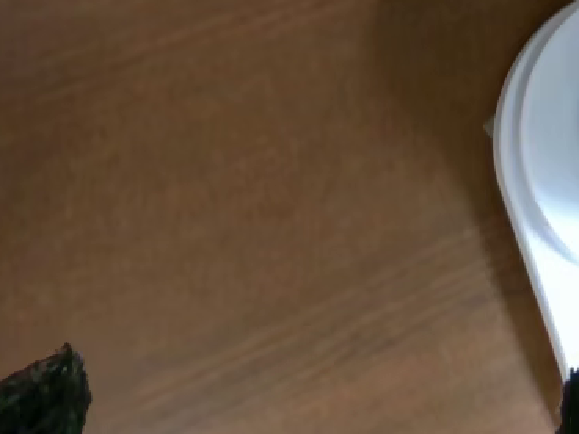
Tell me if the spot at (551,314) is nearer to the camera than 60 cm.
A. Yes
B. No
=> A
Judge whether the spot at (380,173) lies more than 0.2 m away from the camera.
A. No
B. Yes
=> B
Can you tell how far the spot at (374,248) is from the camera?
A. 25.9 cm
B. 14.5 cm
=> A
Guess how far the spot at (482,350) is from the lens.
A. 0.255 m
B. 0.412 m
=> A
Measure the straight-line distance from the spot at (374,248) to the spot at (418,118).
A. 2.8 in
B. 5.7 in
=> A
